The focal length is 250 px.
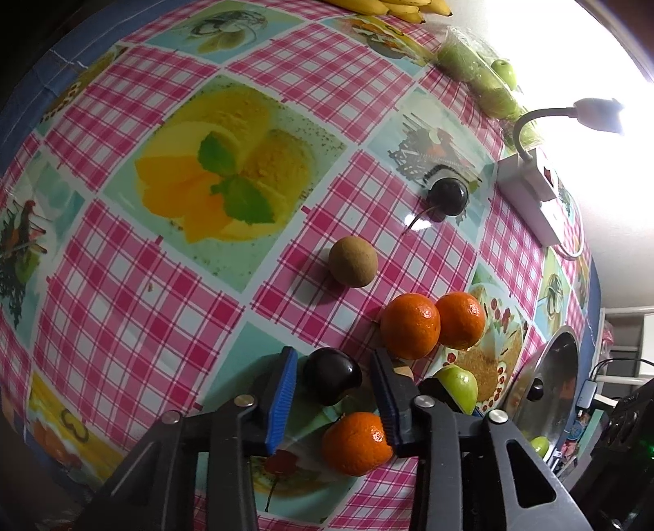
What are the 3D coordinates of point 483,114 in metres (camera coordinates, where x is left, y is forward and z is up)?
(-0.180, 0.203, 0.204)

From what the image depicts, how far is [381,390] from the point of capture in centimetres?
8.7

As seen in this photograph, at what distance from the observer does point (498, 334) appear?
0.594 ft

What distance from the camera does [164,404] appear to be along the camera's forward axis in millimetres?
101

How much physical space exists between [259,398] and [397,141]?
17.9 centimetres

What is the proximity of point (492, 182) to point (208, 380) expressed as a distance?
277mm

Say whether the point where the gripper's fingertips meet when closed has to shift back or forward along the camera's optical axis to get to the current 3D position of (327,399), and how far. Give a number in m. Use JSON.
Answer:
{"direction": "back", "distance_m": 0.020}

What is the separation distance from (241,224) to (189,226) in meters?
0.028

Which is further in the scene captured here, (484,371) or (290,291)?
(484,371)

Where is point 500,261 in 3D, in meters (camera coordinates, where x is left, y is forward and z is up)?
(-0.149, 0.186, 0.023)

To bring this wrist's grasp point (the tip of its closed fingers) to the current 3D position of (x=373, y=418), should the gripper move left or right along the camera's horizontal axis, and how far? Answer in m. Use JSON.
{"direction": "right", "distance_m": 0.022}

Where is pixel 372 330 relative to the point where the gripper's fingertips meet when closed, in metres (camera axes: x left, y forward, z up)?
(-0.024, 0.011, 0.010)

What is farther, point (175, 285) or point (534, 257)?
point (534, 257)

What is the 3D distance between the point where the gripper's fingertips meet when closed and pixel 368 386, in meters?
0.033

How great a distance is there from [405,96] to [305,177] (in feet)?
0.435

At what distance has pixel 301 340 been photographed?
12.8cm

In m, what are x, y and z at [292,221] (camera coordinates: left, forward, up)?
(0.021, 0.130, 0.035)

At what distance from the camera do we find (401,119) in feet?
0.522

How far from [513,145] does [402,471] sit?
36.6cm

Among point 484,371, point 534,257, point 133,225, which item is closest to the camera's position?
point 133,225

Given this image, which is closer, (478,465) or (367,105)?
(478,465)

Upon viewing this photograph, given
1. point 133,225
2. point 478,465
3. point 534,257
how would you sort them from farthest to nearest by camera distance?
point 534,257
point 133,225
point 478,465

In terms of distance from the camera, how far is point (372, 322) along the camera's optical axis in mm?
142

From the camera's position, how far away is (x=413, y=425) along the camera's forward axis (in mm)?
68

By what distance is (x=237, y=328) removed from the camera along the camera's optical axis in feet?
0.386

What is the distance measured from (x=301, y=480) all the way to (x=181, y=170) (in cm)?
19.5

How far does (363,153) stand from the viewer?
14.6 cm
